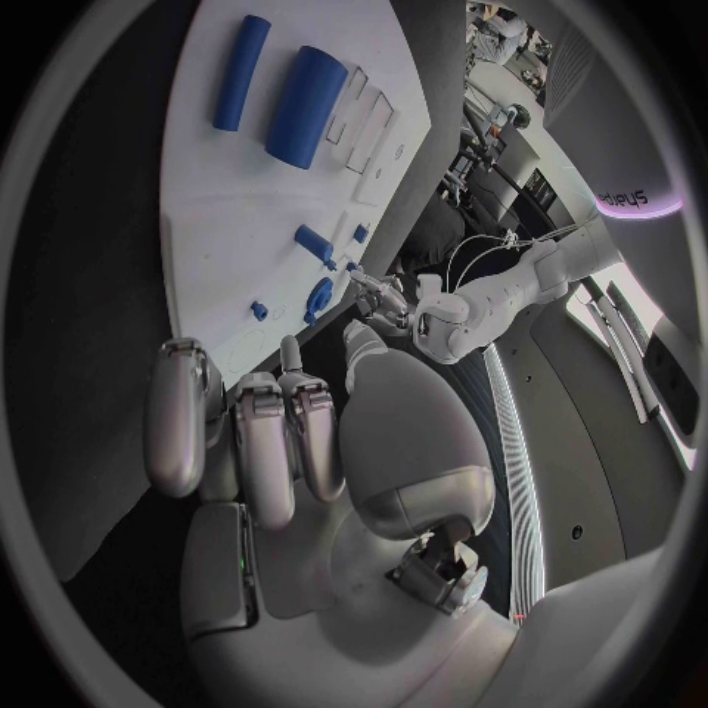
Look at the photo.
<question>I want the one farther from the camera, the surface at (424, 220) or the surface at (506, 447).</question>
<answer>The surface at (506, 447).</answer>
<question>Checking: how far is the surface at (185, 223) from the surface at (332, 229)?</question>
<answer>Approximately 198 millimeters.</answer>
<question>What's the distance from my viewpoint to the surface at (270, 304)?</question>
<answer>Approximately 213 millimeters.</answer>
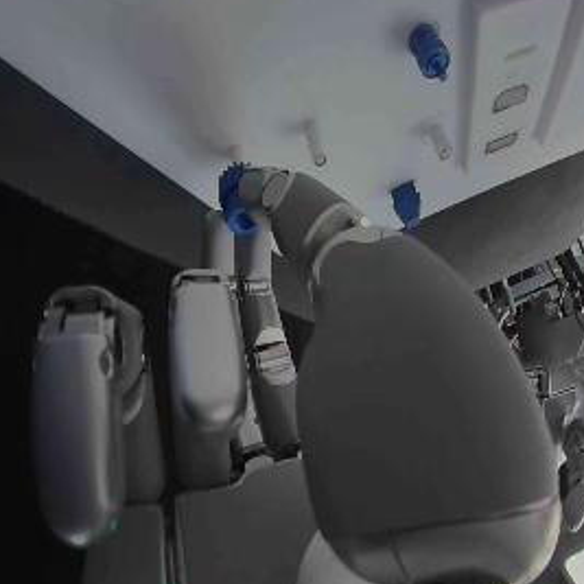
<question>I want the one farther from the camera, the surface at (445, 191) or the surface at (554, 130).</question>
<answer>The surface at (445, 191).</answer>
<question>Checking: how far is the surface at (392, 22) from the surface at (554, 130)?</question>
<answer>Approximately 154 millimeters.</answer>
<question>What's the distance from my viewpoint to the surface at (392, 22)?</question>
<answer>Approximately 93 millimeters.</answer>
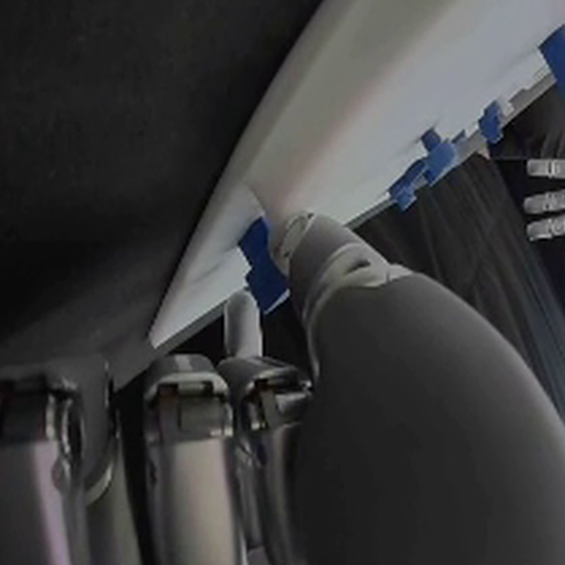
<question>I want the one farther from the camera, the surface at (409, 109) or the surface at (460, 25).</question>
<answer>The surface at (409, 109).</answer>
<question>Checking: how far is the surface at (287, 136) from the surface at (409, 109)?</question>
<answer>Approximately 37 millimeters.</answer>
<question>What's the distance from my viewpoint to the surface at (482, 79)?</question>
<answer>Approximately 119 millimeters.</answer>
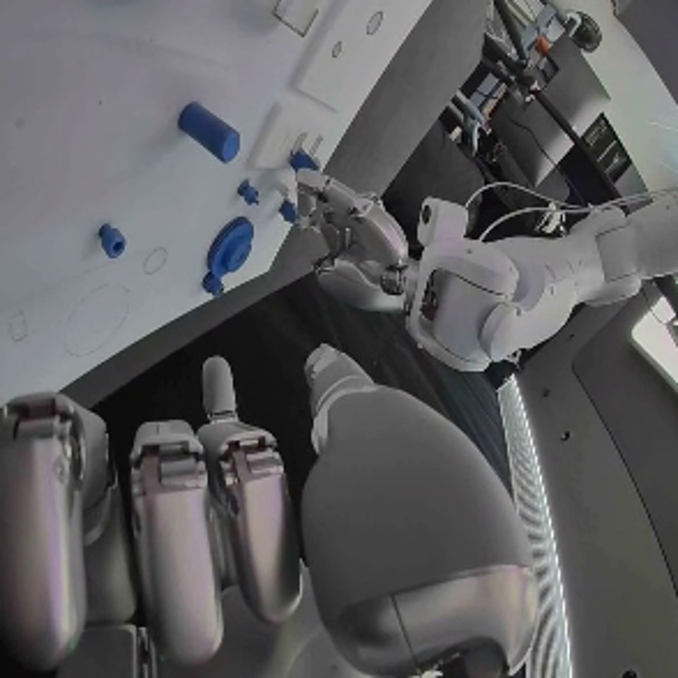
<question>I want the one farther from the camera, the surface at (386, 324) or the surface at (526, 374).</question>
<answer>The surface at (526, 374).</answer>
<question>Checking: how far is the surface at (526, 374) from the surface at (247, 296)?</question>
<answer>Approximately 2951 millimeters.</answer>
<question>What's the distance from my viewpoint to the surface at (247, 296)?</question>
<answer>Approximately 495 millimeters.</answer>
